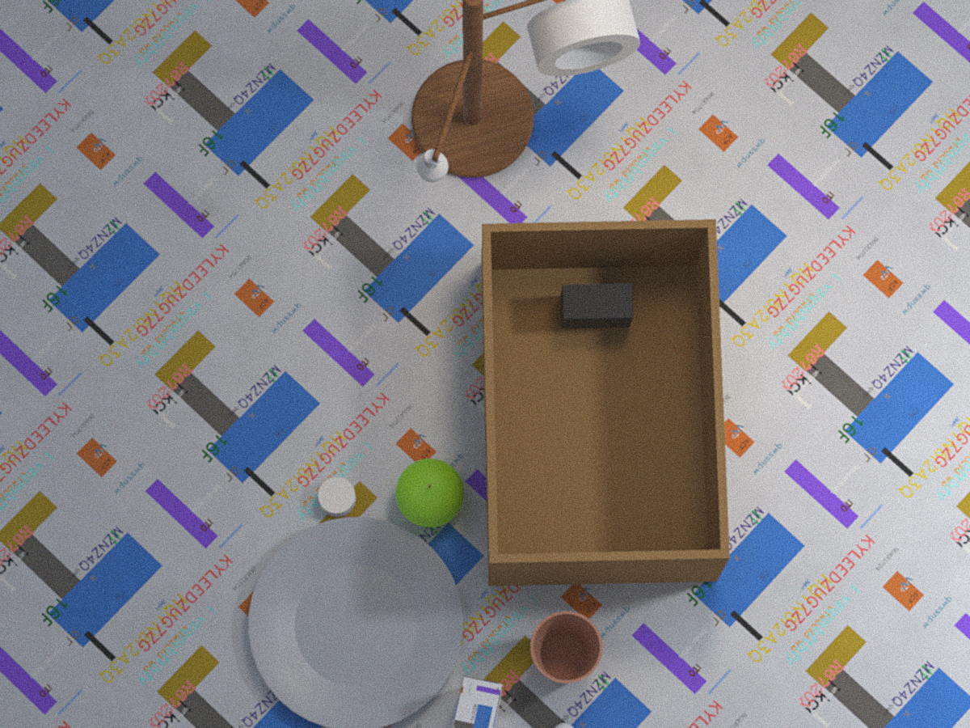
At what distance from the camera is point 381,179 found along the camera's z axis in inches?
135.05

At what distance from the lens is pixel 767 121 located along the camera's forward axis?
135.78 inches

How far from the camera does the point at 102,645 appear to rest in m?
3.307

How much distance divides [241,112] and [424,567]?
58.7cm

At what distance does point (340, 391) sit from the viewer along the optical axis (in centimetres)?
337.4

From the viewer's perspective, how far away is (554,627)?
326.6cm

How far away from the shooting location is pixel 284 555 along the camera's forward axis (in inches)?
130.41

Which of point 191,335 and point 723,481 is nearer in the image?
point 723,481

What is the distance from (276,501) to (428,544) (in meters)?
0.182

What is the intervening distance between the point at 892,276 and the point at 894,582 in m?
0.360

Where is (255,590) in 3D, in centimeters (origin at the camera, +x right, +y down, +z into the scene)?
(-25.9, 25.5, 330.1)

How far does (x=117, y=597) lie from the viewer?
3319 millimetres

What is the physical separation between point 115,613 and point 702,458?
69.2 cm

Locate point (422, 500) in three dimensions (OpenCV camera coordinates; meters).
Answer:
(-0.070, 0.153, 3.275)

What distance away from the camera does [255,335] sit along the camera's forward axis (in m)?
3.388

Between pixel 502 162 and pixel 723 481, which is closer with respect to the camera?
pixel 723 481
